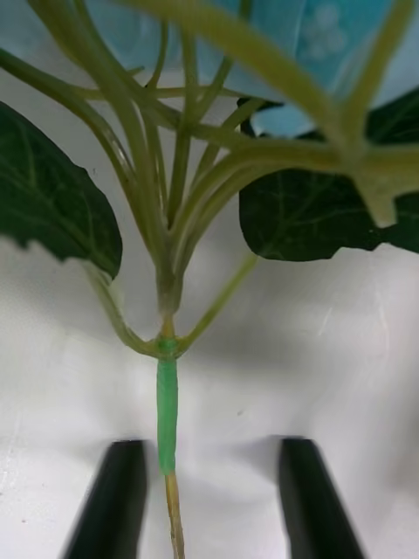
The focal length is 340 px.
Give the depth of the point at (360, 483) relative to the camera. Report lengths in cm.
Roughly 10.4 centimeters from the viewpoint.
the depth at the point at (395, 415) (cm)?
Maybe 9.9 centimeters.
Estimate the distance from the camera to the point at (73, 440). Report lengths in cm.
I'd say 10.3 centimeters.
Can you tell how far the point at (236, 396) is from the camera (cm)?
Around 9.8 centimeters.
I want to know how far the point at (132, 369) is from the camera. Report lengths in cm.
9.7 centimeters from the camera.
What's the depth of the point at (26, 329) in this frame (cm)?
It's 9.3 centimeters away.
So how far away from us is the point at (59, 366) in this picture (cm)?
Approximately 9.6 centimeters.
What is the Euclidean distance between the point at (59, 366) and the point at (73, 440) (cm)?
Approximately 2.5 centimeters.
